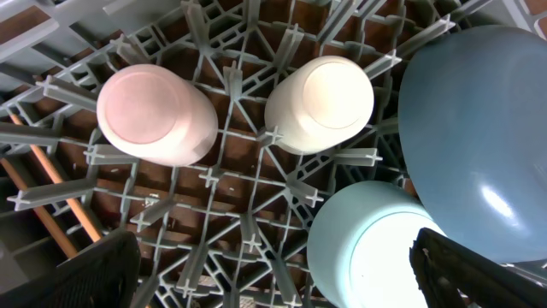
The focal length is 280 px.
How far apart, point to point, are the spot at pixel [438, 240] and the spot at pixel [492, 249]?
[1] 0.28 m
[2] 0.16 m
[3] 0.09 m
2
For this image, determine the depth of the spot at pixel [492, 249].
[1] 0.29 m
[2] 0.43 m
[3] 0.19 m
3
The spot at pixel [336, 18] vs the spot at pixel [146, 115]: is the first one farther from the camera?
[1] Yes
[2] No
1
